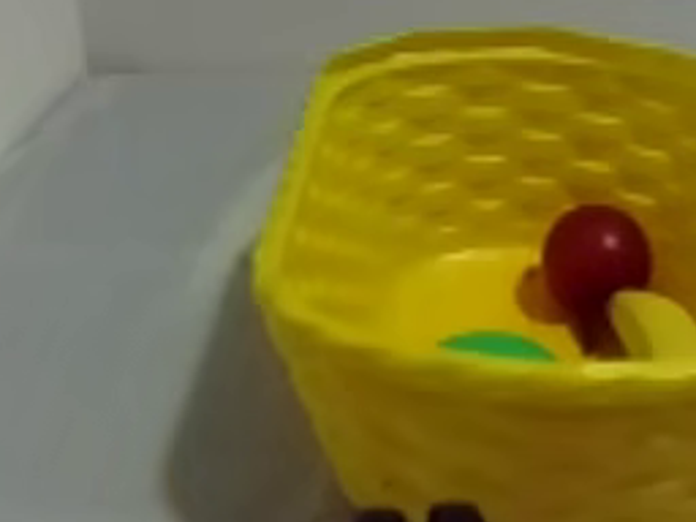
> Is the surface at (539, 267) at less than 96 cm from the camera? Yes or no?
Yes.
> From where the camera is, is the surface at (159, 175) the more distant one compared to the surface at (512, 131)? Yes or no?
Yes.
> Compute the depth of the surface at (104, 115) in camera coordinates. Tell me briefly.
Somewhere near 72 cm.
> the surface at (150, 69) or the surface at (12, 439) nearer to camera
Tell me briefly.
Going with the surface at (12, 439).
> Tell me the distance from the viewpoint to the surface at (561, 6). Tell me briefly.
I'd estimate 70 cm.
